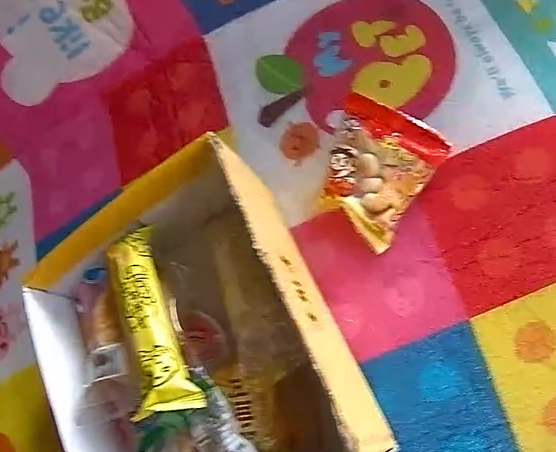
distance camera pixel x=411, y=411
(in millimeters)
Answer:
289 millimeters
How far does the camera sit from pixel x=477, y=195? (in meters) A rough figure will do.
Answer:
0.31 meters
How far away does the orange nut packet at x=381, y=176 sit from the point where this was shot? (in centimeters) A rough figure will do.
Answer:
32 centimeters
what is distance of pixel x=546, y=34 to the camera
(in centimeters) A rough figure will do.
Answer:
33 centimeters
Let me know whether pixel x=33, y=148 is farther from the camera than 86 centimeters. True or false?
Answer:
false
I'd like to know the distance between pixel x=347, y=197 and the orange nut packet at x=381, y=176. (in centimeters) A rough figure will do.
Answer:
2 centimeters
